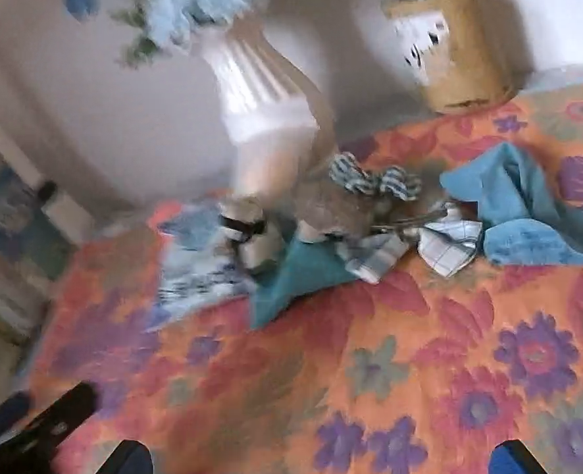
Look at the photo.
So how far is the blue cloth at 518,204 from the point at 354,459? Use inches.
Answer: 6.4
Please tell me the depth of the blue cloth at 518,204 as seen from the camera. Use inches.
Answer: 8.0
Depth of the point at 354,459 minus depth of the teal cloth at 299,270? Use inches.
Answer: -3.8
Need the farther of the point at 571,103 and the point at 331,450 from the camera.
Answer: point at 571,103
